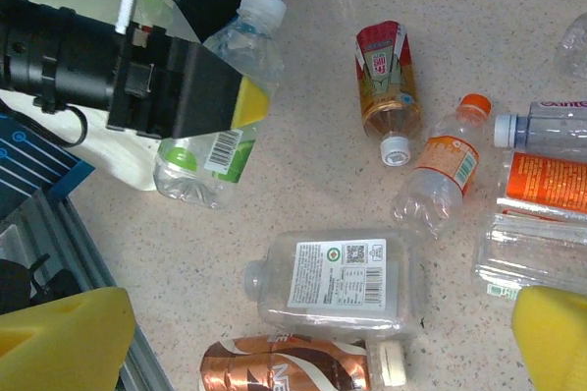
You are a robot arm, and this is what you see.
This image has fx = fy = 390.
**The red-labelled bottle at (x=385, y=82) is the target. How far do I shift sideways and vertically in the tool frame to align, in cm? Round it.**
7 centimeters to the right and 3 centimeters down

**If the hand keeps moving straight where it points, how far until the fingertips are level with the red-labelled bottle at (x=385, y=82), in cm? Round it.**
about 34 centimeters

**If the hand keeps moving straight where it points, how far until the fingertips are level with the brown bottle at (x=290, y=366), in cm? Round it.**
about 13 centimeters

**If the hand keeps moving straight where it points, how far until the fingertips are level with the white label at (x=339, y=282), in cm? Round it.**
about 18 centimeters

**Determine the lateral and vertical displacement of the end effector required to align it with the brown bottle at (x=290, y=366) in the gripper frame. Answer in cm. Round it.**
2 centimeters to the left and 20 centimeters down

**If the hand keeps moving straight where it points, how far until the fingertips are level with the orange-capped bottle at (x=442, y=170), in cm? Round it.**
about 23 centimeters

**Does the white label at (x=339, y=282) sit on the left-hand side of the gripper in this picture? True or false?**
false

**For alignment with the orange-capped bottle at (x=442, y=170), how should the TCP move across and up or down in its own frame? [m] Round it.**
0.11 meters to the right and 0.08 meters down

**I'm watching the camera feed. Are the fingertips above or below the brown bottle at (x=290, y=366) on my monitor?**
above

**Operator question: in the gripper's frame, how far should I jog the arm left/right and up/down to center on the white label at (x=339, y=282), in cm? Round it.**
2 centimeters to the right and 16 centimeters down

